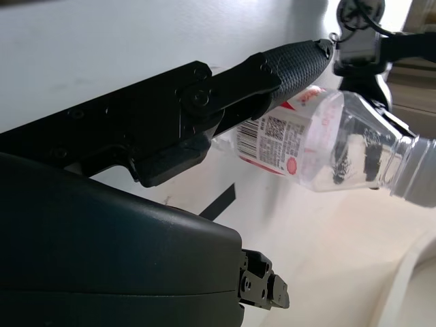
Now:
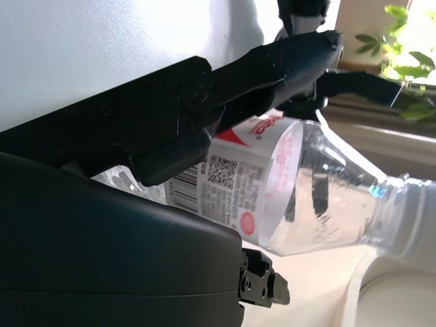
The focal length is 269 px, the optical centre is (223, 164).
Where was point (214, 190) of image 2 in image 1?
[269, 141]
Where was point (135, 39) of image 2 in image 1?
[213, 22]
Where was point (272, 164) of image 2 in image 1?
[311, 124]
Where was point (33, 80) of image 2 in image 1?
[146, 60]
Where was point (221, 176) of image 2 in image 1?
[274, 131]
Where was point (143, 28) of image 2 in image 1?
[219, 13]
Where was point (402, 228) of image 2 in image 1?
[406, 174]
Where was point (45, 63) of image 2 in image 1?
[153, 48]
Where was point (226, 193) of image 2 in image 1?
[277, 144]
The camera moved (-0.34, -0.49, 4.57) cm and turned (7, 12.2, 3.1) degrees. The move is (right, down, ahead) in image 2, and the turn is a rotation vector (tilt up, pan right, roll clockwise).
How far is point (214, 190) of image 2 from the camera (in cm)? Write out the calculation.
In image 1: (269, 141)
Lens distortion: small
Corrected for the turn = (269, 141) rotated by (-7, -12.2, -3.1) degrees = (211, 173)
Disparity in y = 173 - 190 = -17 px
Pixels from centre = 173 - 164 = 9 px
Depth = (focal length * move down - pixels from centre * move ahead) / disparity = (269 * (-0.49) - 9 * 4.57) / (-17) = (-131.81 - 41.13) / (-17) = -172.94 / (-17) = 10.2 cm
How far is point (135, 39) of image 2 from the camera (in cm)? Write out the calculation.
In image 1: (213, 22)
Lens distortion: small
Corrected for the turn = (213, 22) rotated by (-7, -12.2, -3.1) degrees = (150, 60)
Disparity in y = 60 - 39 = 21 px
Pixels from centre = 60 - 164 = -104 px
Depth = (focal length * move down - pixels from centre * move ahead) / disparity = (269 * (-0.49) - (-104) * 4.57) / 21 = (-131.81 - (-475.28)) / 21 = 343.47 / 21 = 16.4 cm
